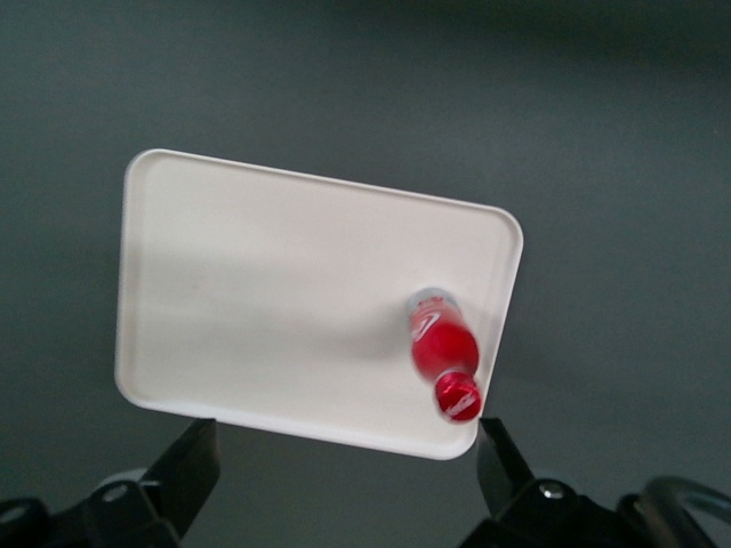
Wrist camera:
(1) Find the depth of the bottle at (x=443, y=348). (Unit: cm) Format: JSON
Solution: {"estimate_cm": 31.6}
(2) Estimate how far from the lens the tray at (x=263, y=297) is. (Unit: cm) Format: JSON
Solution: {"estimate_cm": 43.9}
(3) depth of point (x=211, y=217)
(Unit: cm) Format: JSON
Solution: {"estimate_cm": 42.5}
